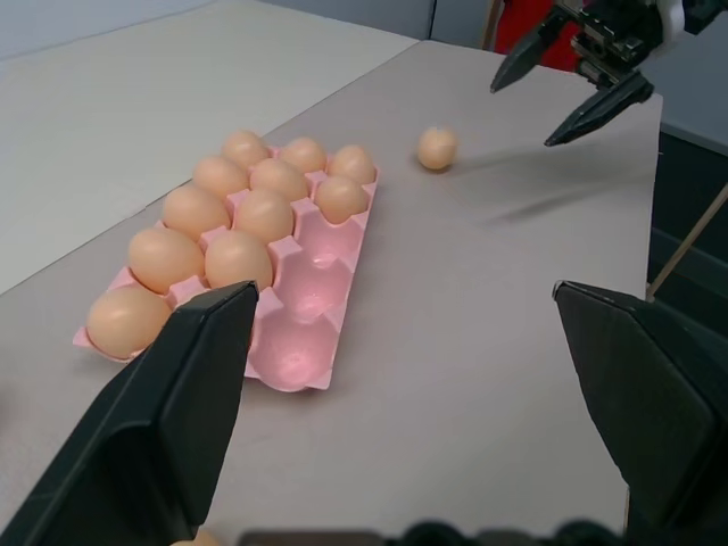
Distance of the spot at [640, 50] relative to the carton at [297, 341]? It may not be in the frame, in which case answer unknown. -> 30.3 centimeters
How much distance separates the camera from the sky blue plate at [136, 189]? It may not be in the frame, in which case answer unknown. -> unknown
